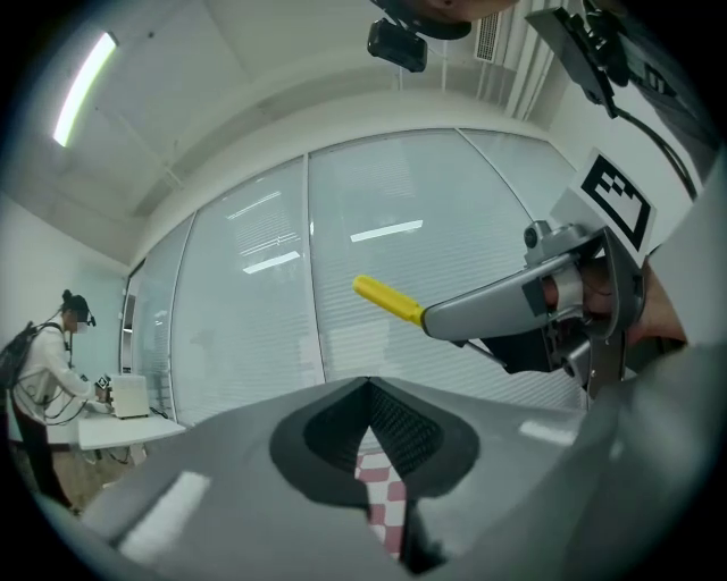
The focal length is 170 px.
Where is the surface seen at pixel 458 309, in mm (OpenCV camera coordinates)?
(60, 12, 102)

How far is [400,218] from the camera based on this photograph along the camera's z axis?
26.63 inches

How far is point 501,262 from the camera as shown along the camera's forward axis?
1.847 ft

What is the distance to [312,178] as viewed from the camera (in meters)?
0.836

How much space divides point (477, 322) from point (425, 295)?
1.627ft

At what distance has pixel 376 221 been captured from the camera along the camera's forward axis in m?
0.687

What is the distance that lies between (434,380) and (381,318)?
0.883 ft

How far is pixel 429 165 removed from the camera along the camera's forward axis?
0.757 metres

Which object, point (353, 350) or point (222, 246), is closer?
point (353, 350)

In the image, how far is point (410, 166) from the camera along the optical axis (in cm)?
76.9

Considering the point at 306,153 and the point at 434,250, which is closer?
the point at 434,250

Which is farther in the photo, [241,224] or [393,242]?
[241,224]

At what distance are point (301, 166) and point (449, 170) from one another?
86.2cm

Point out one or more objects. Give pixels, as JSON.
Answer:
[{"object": "screwdriver handle", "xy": [389, 299]}]

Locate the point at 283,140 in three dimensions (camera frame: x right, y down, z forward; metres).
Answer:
(-0.670, -1.236, 1.054)

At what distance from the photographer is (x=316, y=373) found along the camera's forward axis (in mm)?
539

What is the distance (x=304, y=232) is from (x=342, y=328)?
0.458 metres

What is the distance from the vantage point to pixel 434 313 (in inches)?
4.45
